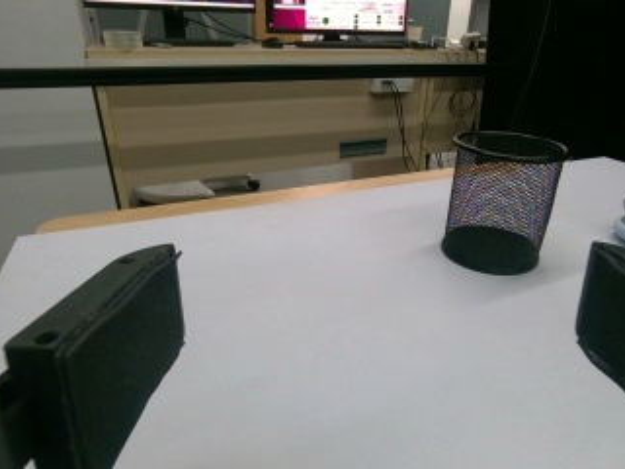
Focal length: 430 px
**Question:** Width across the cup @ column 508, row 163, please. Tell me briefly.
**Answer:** Width-wise, the cup @ column 508, row 163 comes in at 7.5cm.

